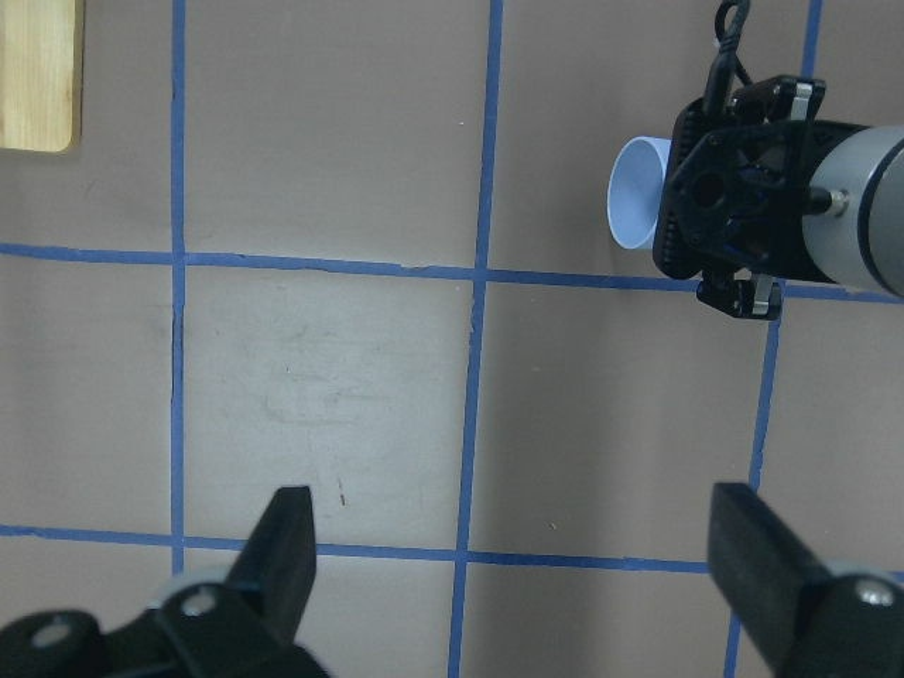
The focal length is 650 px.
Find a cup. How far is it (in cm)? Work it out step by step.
Pixel: (639, 170)
Edge pixels: (624, 248), (644, 138)
Size in the image = sqrt((644 - 624)^2 + (248 - 138)^2) = 112 px
Physical size: about 7.4 cm
Depth = focal length * physical size / size in the image = 650 * 7.4 / 112 = 42.9 cm
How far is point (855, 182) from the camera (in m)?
0.251
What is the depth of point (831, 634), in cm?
9.4
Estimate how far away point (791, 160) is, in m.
0.271
